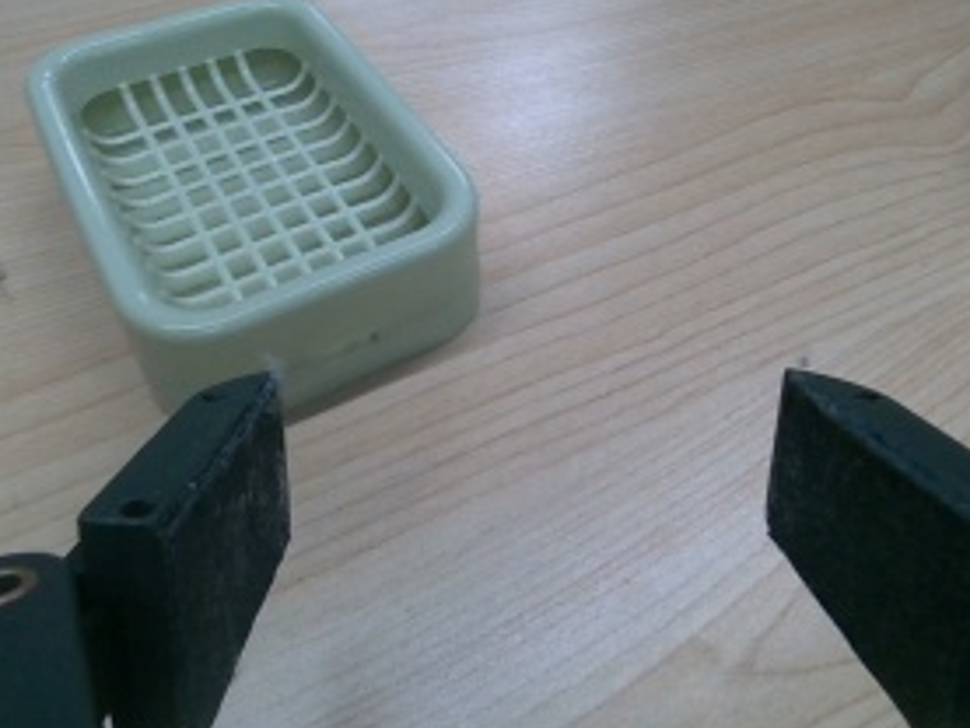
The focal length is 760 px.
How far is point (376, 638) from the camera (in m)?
0.148
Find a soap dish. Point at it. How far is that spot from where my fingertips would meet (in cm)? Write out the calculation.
Where the fingertips would meet: at (516, 428), depth ≈ 11.4 cm
Soap dish: at (274, 197), depth ≈ 20.1 cm
Ahead = object depth - fingertip depth = 20.1 - 11.4 = 8.7 cm
Right of the fingertips ≈ -5.6 cm
Down from the fingertips ≈ -5.5 cm
Total distance = √(ahead² + right² + down²) = √(8.7² + (-5.6)² + (-5.5)²) = 11.7 cm
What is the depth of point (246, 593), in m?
0.086
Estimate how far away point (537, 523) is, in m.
0.163
